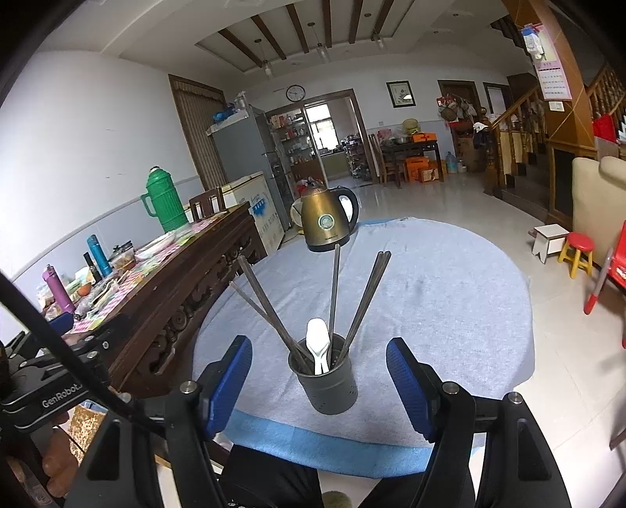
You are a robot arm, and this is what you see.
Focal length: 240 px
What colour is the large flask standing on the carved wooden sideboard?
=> Green
Based on this photo, what's the distance between the grey cloth at (449, 292) and the spot at (318, 330)?
=> ~1.1 feet
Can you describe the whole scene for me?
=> This is a large, bright room in a home, with a round cloth-covered table in front holding a kettle and a cup of utensils. A carved wooden sideboard crowded with bottles and dishes stands on the left, with a fridge behind it. At the back there is a doorway to another room, and a wooden staircase rises on the right.
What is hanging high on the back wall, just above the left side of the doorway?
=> It is a round wall clock.
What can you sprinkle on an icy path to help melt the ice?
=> Salt
